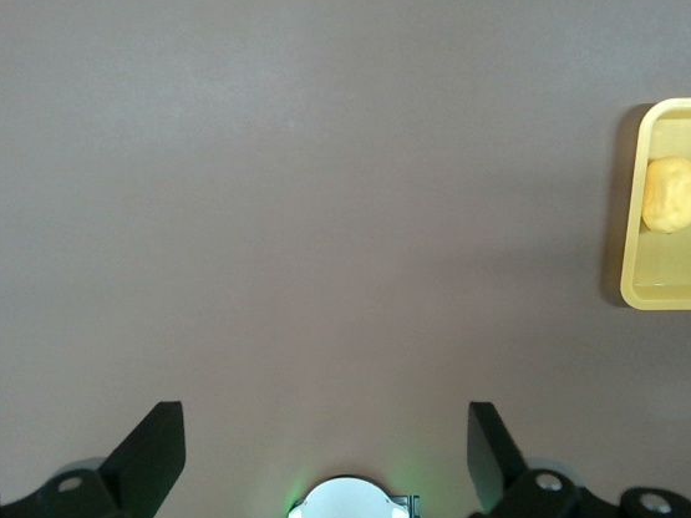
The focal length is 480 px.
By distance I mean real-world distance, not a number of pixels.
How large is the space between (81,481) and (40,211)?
65.5 cm

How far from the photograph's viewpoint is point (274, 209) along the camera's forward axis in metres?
0.631

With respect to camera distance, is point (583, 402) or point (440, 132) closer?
point (440, 132)

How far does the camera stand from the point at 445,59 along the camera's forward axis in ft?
1.873

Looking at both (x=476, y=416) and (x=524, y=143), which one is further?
(x=524, y=143)

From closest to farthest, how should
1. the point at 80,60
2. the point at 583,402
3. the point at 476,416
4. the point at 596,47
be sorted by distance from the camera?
1. the point at 476,416
2. the point at 596,47
3. the point at 80,60
4. the point at 583,402

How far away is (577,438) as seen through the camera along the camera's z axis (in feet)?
2.244

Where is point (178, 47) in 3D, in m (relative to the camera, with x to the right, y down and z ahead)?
(-0.204, -0.258, 0.587)

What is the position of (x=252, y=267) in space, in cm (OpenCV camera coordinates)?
(-12.5, 1.1, 65.2)

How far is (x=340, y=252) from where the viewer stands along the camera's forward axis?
0.639 meters

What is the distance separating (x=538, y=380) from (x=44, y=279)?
70.4cm

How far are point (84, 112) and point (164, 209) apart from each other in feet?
0.511

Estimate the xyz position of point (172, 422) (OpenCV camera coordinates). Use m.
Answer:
(-0.052, 0.049, 0.146)

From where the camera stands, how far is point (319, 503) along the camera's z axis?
704mm

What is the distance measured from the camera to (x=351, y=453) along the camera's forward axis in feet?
2.349

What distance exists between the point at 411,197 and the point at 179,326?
0.367m

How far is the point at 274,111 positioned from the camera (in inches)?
23.59

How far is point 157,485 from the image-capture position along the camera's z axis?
13.5cm

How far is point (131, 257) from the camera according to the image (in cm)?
66.1

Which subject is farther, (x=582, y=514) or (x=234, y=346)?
(x=234, y=346)

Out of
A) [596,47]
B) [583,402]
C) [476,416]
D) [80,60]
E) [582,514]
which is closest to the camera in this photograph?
[582,514]

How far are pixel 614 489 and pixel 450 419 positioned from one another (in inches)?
10.64

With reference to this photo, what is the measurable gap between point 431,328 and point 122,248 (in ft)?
1.420
